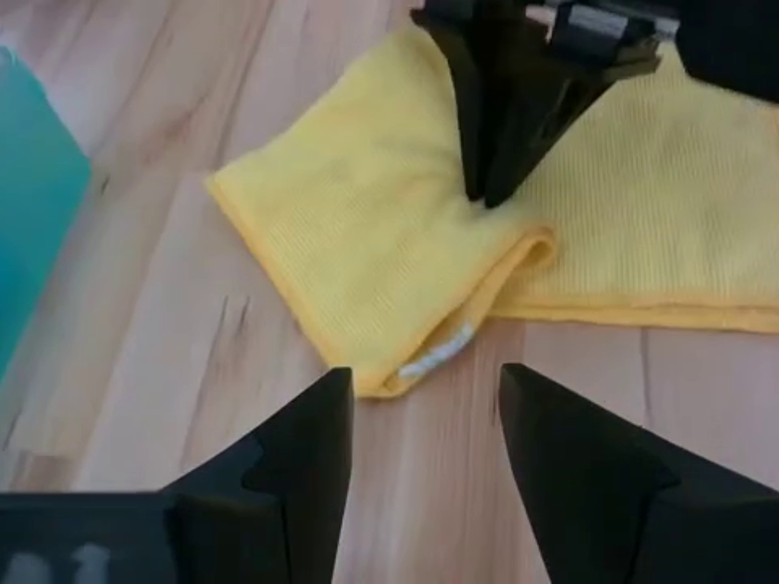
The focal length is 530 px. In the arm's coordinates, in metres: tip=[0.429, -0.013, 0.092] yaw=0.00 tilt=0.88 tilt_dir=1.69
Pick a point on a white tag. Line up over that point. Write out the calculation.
White tag: pixel (442, 356)
Going straight down, the gripper lands at: (441, 476)
Error right in the picture ≈ 0.004 m
Error up in the picture ≈ 0.042 m
Picture right, in the arm's axes = (cos(yaw), sin(yaw)) = (cos(0.00), sin(0.00)) = (1.000, 0.000)
Picture up, in the arm's axes = (-sin(yaw), cos(yaw)) = (0.000, 1.000)
Move = error right * picture right + error up * picture up = 0.004 * (1.000, 0.000) + 0.042 * (0.000, 1.000) = (0.004, 0.042) m
Goal = tip + move = (0.429, -0.013) + (0.004, 0.042) = (0.433, 0.029) m
Distance to move = sqrt(0.004^2 + 0.042^2) = 0.042 m
Lined up before moving (within 0.02 m)? 0.042 >= 0.02, so no
